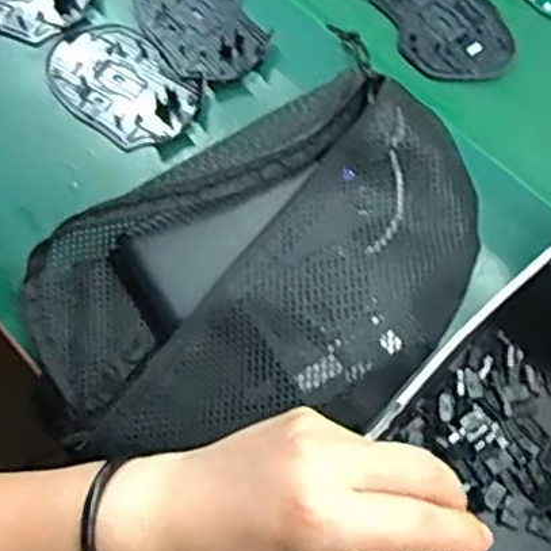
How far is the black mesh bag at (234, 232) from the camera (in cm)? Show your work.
Opposite edges: (62, 438), (461, 154)
Actual size ≈ 28.2 cm
Size in pixels = √((461 - 62)² + (438 - 154)²) = 490 px
Focal length ≈ 770 px
Distance = focal length × actual size / size in pixels = 770 × 28.2 / 490 = 44.3 cm
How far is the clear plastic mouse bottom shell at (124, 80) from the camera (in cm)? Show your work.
Opposite edges: (61, 39), (181, 134)
Actual size ≈ 10.5 cm
Size in pixels = √((181 - 61)² + (134 - 39)²) = 153 px
Distance = focal length × actual size / size in pixels = 770 × 10.5 / 153 = 52.8 cm
